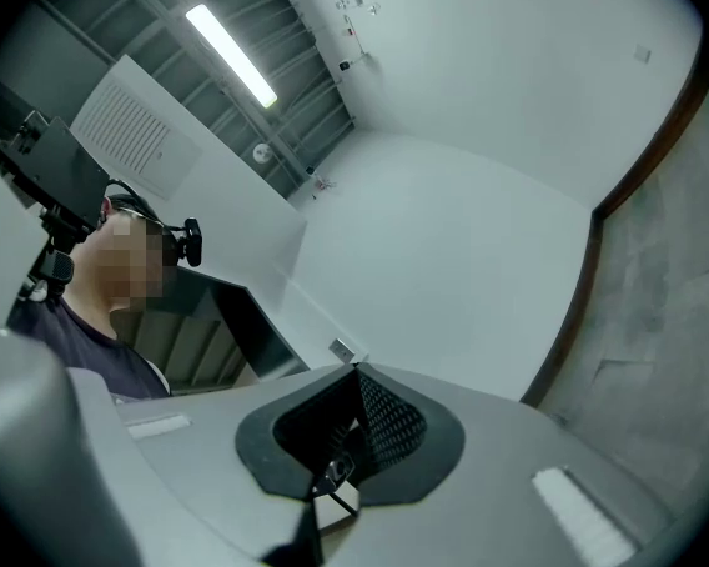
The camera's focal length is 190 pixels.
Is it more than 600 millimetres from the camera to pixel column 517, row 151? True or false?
true
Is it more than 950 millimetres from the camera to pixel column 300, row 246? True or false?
true
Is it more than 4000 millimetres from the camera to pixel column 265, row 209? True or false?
false
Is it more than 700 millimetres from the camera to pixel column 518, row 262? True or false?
true
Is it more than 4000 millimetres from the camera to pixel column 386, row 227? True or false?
false
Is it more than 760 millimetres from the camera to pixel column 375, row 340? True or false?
true
